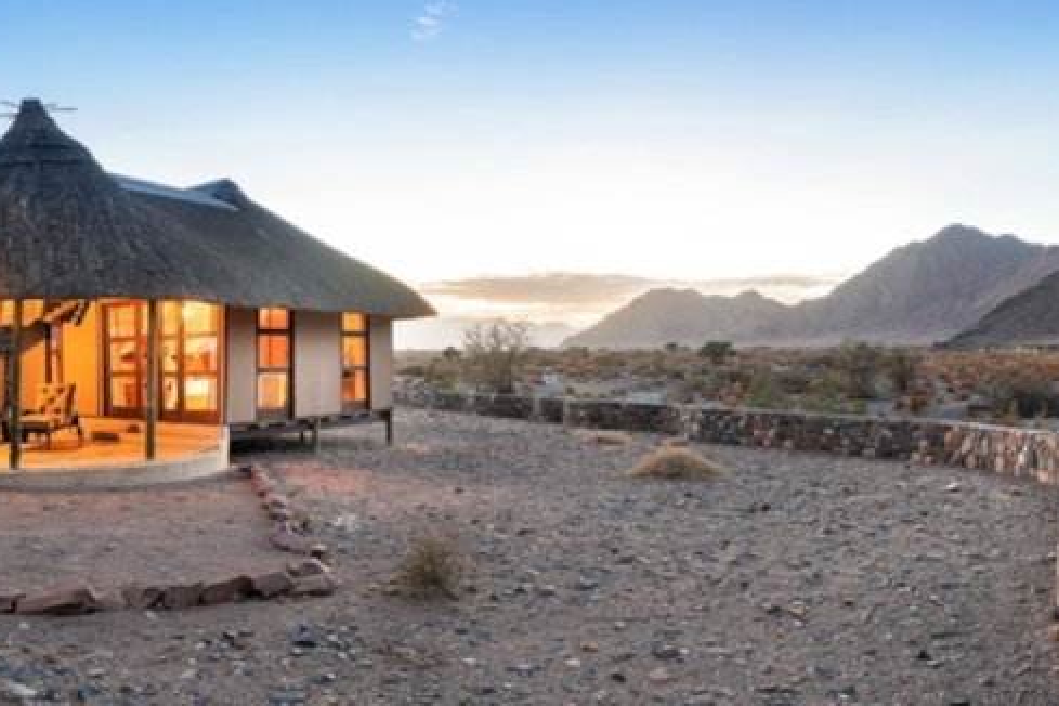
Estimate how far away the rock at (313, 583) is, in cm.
693.8
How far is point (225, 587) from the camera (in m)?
6.664
